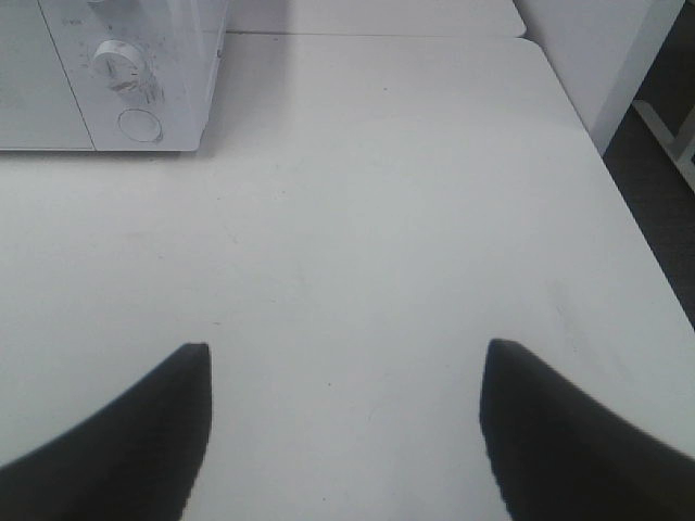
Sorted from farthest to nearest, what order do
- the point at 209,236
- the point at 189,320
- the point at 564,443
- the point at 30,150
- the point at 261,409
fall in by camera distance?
the point at 30,150
the point at 209,236
the point at 189,320
the point at 261,409
the point at 564,443

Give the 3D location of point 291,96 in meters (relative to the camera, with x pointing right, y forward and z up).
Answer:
(-0.062, 0.601, 0.158)

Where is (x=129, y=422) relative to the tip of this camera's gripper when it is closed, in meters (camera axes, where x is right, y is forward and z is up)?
(-0.033, -0.038, 0.003)

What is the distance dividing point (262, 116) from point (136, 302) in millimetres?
249

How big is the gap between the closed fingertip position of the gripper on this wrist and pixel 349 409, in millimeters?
257

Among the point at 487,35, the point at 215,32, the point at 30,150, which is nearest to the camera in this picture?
the point at 30,150

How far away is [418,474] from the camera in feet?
1.11

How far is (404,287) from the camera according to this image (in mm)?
433

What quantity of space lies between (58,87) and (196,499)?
0.34m

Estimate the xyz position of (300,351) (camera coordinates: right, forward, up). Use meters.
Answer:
(-0.034, 0.392, -0.081)

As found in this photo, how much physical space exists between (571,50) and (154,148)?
46.5 centimetres

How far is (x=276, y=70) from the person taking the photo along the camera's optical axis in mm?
634

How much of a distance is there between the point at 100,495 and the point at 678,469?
2.87 inches

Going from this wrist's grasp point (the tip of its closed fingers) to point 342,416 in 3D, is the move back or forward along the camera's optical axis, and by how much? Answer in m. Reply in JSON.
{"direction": "forward", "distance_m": 0.240}

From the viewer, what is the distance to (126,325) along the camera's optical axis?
401mm

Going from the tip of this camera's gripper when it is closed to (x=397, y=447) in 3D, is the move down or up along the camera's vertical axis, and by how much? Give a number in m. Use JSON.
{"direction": "down", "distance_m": 0.102}

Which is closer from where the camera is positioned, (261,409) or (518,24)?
(261,409)

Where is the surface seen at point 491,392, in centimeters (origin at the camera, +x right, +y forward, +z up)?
(3.0, 11.5, -3.2)

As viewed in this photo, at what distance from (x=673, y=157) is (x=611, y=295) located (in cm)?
146.6

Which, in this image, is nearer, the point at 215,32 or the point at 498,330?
the point at 498,330

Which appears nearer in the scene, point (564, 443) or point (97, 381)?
point (564, 443)

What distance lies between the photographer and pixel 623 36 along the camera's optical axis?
20.40 inches

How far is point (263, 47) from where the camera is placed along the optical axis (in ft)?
2.18

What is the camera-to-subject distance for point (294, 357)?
38.8 cm

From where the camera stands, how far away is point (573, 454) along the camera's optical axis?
0.08m

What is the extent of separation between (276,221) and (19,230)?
0.21 metres

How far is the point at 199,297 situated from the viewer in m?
0.42
